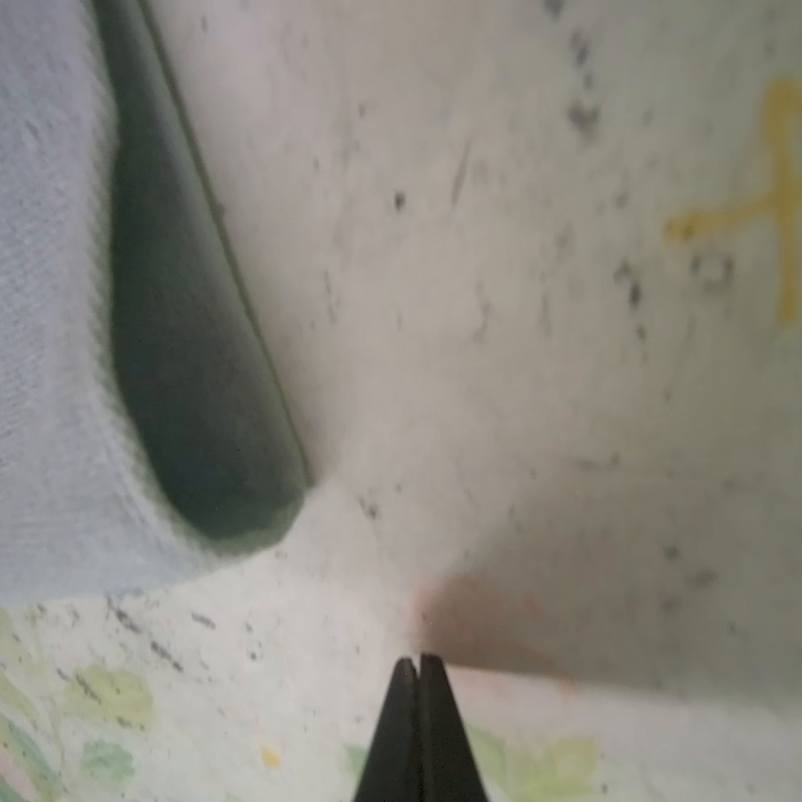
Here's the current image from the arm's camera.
**Question:** Which gripper side, left or right, should face away from the yellow cross at pixel x=789, y=196 for a sideways push, as the camera sees it? Return JSON.
**Answer:** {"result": "left"}

**Question:** Was the camera aimed too far left to have the yellow cross at pixel x=789, y=196 centred? Return JSON.
**Answer:** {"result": "yes"}

